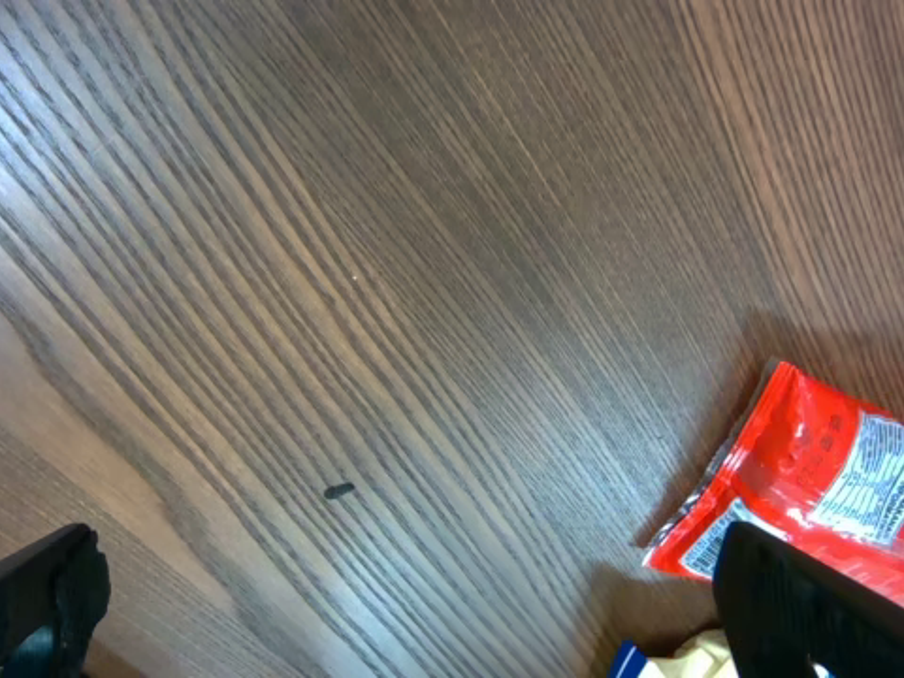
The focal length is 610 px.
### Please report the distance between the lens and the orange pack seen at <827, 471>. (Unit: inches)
9.4 in

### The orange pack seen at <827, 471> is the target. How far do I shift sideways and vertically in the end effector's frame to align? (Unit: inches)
right: 6.4 in and down: 3.1 in

